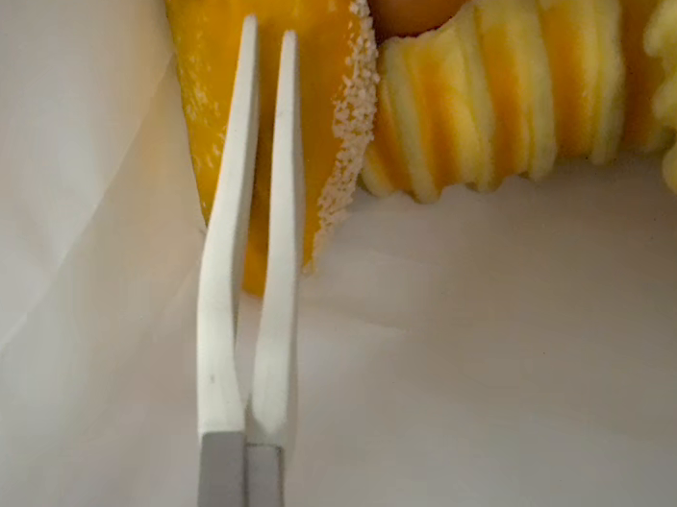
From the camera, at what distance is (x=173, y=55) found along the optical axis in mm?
175

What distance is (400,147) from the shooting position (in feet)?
0.67

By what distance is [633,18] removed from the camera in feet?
0.61

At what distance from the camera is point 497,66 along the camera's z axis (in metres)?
0.19

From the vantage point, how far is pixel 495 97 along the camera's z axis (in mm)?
194

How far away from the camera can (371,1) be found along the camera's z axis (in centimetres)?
19.0

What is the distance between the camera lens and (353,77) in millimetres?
168

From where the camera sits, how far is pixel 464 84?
0.19 m

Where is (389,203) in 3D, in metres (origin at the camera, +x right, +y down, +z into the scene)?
(0.017, -0.016, 0.261)

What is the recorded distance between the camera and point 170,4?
0.546 ft
